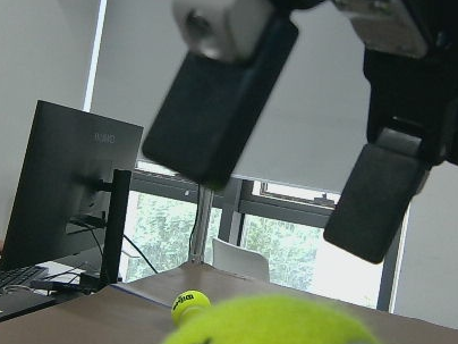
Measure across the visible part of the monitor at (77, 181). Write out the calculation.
Actual size ~ 31.4 cm
Opposite edges: (60, 258), (93, 114)
Size in the image = sqrt((93 - 60)**2 + (258 - 114)**2) = 148 px
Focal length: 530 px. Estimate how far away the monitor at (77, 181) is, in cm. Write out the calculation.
Distance = focal length * actual size / size in the image = 530 * 31.4 / 148 = 112.4 cm
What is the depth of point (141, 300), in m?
0.999
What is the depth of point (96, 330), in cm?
81.6
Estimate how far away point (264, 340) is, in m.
0.092
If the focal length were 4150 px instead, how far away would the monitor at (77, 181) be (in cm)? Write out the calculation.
Distance = focal length * actual size / size in the image = 4150 * 31.4 / 148 = 880.5 cm
